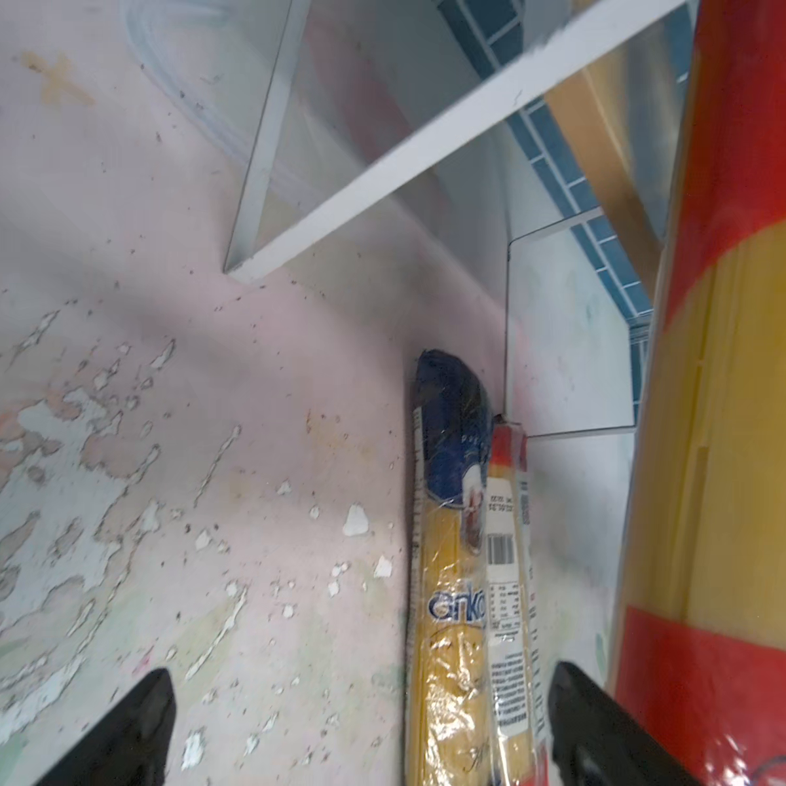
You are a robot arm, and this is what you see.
Which way is the yellow pasta package at (448, 678) from the fingertips, left or right, and how far? Roughly is fine.

5 cm right.

How far from the camera would you say the yellow pasta package at (448, 678) is? Roughly is fine.

26 cm.

